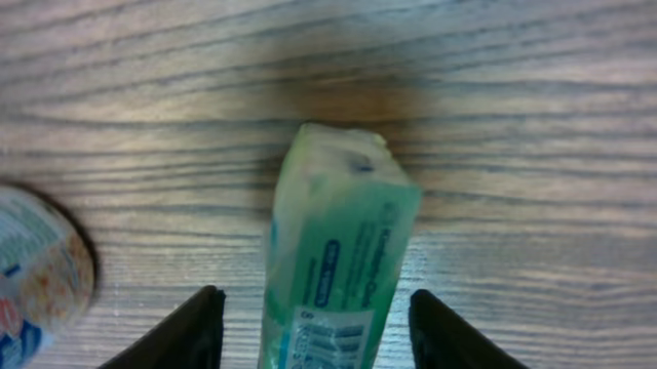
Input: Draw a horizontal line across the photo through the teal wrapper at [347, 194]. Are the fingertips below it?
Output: Yep
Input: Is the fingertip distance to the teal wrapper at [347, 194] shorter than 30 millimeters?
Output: Nope
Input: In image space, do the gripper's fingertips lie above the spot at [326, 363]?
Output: Yep
